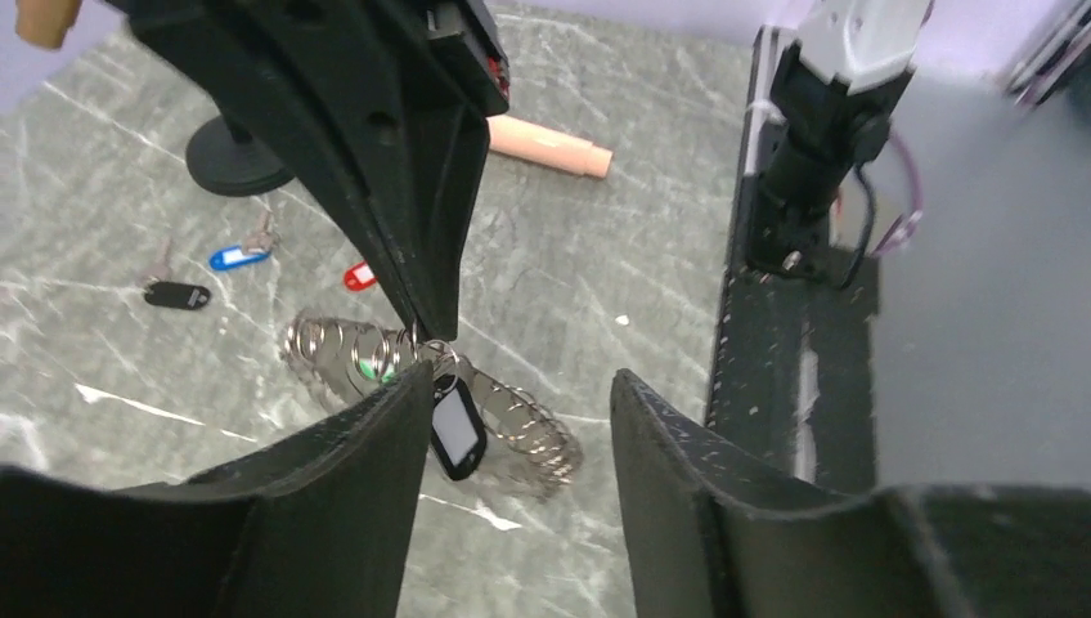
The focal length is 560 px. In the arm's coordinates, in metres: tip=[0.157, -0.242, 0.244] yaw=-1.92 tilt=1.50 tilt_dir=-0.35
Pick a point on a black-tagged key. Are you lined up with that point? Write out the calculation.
Black-tagged key: pixel (187, 296)
Going straight down, the gripper lands at: (522, 561)
Offset right in the image ≈ -0.267 m
Offset up in the image ≈ 0.183 m
Image right, in the arm's axes = (cos(yaw), sin(yaw)) = (cos(-1.92), sin(-1.92)) = (-0.342, -0.940)
Image up, in the arm's axes = (-sin(yaw), cos(yaw)) = (0.940, -0.342)
Move = offset right × image right + offset up × image up = -0.267 × (-0.342, -0.940) + 0.183 × (0.940, -0.342) = (0.263, 0.188) m
New position = tip + move = (0.157, -0.242) + (0.263, 0.188) = (0.420, -0.054) m
Length of the move = √(0.263² + 0.188²) = 0.323 m
Lined up (within 0.02 m)? 0.323 ≥ 0.02, so no
